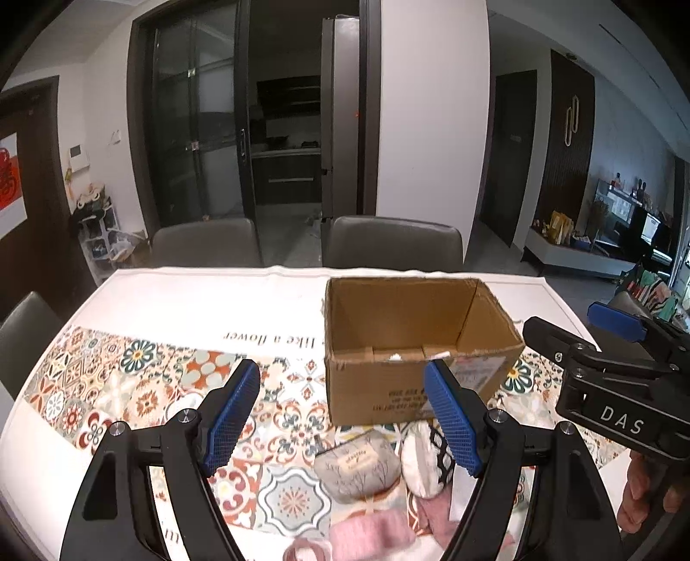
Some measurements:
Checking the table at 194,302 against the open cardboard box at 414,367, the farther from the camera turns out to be the table.
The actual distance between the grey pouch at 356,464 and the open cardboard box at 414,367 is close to 14.6 centimeters.
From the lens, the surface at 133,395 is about 33.8 centimeters away.
